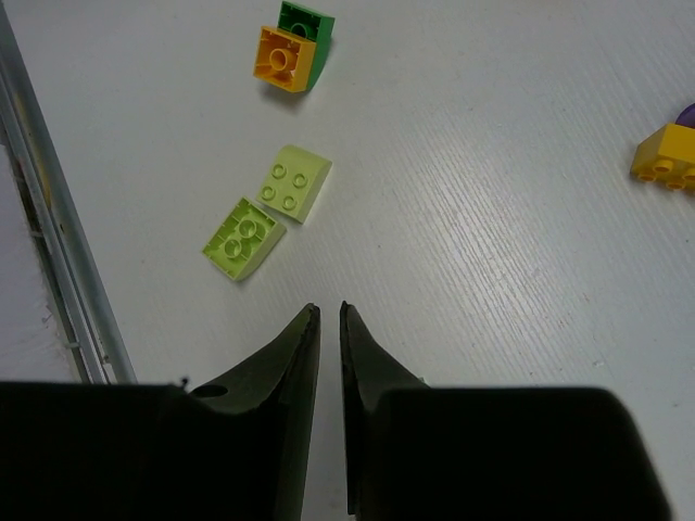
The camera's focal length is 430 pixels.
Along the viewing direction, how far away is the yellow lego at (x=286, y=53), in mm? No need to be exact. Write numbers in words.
Two hundred seventy-one millimetres.

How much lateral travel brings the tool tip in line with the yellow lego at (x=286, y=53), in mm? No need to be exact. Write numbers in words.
Left by thirty-five millimetres.

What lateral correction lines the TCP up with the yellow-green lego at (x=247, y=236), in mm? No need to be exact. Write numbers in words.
Left by sixty-three millimetres.

